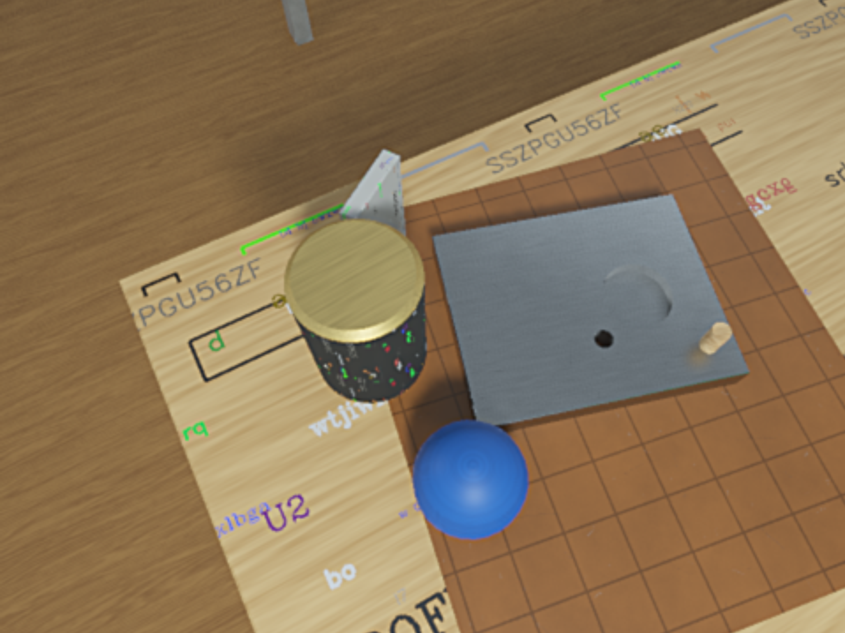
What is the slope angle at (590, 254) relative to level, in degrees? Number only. 0
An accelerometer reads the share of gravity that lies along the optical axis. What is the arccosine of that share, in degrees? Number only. 26
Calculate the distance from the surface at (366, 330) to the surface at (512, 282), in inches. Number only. 5.7
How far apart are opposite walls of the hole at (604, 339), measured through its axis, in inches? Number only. 0.5
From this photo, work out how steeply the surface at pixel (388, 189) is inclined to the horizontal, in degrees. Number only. 89
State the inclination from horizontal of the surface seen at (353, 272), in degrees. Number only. 0
